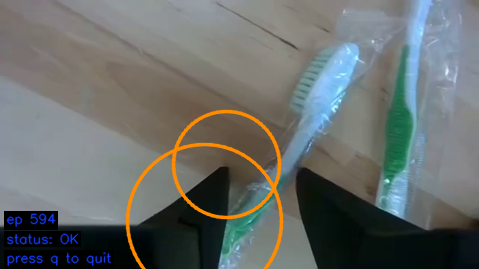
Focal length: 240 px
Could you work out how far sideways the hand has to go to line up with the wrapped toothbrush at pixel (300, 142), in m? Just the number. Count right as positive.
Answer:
+0.016
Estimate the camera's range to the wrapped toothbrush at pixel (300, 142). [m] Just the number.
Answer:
0.107
